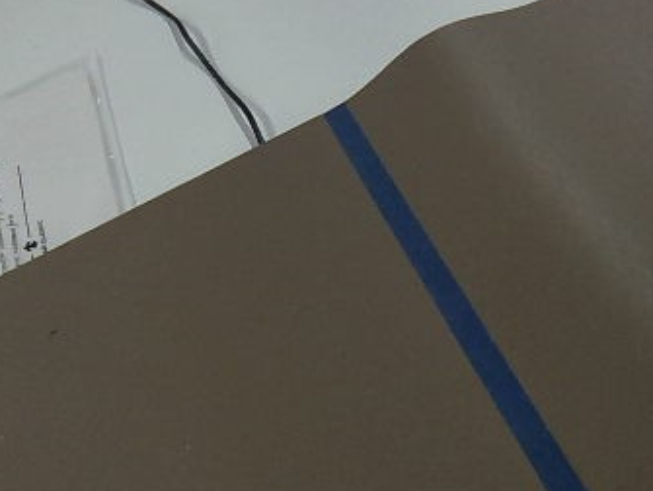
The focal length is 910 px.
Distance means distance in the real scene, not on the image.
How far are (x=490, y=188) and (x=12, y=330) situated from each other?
0.188 meters

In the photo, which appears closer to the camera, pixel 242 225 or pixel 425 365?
pixel 425 365

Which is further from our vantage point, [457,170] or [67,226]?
[67,226]

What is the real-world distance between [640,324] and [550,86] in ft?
0.354

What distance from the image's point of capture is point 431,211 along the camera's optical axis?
0.327 metres

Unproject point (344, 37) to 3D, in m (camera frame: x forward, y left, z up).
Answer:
(0.553, -0.011, 0.123)

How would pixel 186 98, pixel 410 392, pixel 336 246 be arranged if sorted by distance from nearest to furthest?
pixel 410 392 < pixel 336 246 < pixel 186 98

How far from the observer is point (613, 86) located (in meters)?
0.336

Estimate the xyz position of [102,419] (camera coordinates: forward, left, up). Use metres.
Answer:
(0.318, 0.078, -0.061)

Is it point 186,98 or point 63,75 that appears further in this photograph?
point 63,75

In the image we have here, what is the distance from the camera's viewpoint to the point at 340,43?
0.552 m

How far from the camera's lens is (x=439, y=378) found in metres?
0.288

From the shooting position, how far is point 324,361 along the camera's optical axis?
1.001 feet

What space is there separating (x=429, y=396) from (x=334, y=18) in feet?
1.103

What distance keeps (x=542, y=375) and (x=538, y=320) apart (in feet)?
0.065

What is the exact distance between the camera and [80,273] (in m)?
0.360

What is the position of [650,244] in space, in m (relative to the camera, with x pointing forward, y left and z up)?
(0.294, -0.107, 0.001)

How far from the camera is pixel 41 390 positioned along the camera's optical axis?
0.332 m

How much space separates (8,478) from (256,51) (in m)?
0.327

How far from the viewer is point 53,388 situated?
33.1 cm

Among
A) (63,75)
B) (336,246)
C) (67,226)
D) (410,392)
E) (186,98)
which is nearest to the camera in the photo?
(410,392)

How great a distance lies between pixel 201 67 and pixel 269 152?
0.225 metres

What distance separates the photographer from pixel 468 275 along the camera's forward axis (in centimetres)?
30.7
